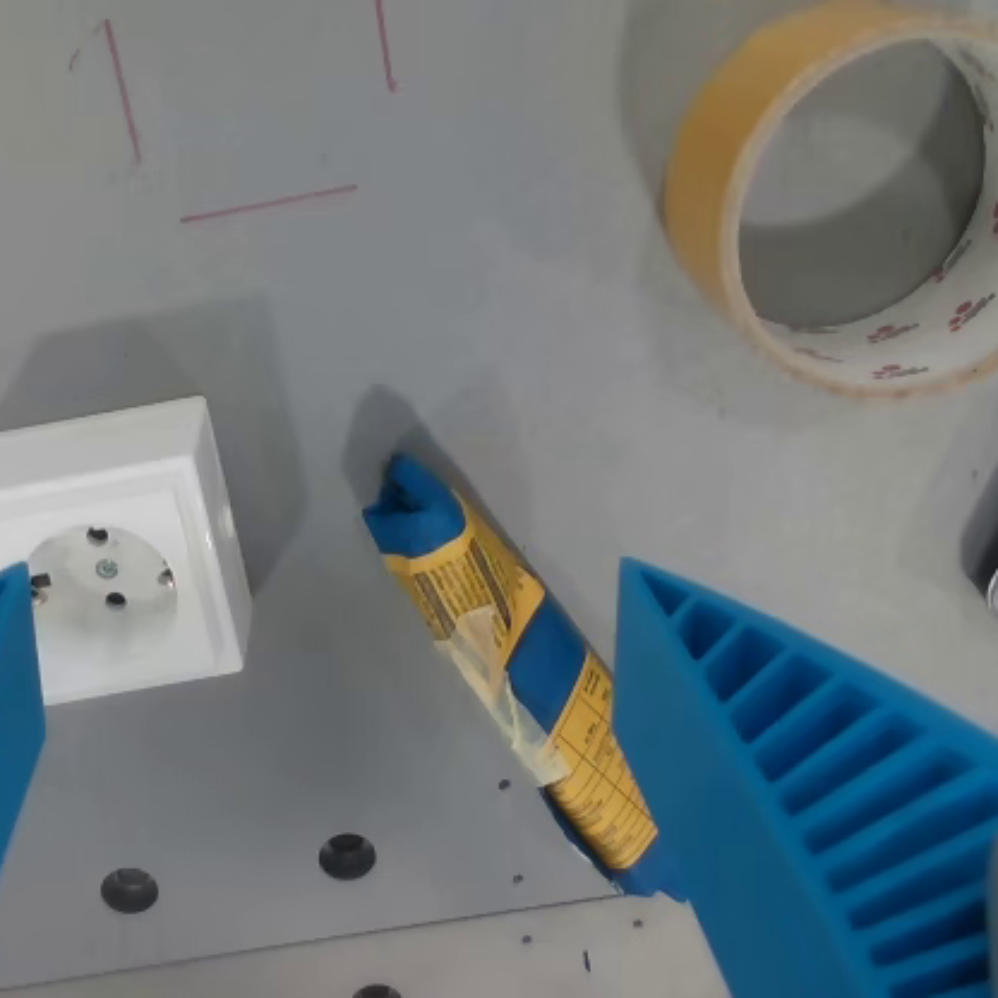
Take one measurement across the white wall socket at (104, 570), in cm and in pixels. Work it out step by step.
Physical size ≈ 7.2 cm
Edge pixels: (77, 420), (126, 689)
Size in pixels = sqrt((126 - 77)^2 + (689 - 420)^2) = 273 px
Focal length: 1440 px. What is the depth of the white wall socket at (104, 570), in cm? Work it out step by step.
Depth = focal length * physical size / size in pixels = 1440 * 7.2 / 273 = 38.0 cm
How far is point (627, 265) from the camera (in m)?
0.377
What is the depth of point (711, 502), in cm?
40.7
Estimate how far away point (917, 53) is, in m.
0.356
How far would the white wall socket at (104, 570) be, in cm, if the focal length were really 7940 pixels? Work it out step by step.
Depth = focal length * physical size / size in pixels = 7940 * 7.2 / 273 = 209.4 cm
